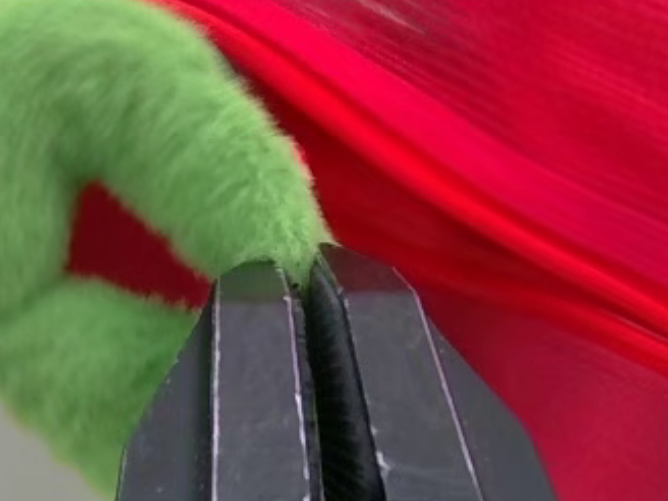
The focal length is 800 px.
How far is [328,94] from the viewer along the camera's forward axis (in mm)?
115

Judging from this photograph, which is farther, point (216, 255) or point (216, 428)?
point (216, 255)

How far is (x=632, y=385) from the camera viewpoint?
0.12 metres

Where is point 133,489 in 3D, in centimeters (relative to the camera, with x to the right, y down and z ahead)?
(-1.5, 1.9, 6.0)

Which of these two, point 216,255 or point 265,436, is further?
point 216,255

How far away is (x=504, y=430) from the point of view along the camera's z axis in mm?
68

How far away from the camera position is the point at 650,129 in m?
0.14

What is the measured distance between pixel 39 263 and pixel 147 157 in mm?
18

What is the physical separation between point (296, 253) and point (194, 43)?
3.0 cm

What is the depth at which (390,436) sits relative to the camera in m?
0.06

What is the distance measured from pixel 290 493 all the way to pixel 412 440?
11 millimetres

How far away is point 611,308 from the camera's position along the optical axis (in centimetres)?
11.6

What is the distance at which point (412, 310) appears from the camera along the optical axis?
0.08m

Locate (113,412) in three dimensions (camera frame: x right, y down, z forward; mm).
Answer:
(-25, 19, 89)

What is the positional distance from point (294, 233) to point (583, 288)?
0.04m

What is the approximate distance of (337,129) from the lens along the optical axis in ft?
0.37

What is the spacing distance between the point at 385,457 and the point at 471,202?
0.187ft

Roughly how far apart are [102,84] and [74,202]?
16 millimetres

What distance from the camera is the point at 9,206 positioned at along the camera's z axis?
0.09 meters

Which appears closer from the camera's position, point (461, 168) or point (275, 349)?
point (275, 349)

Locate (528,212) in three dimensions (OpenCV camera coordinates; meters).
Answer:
(0.026, -0.005, 0.114)
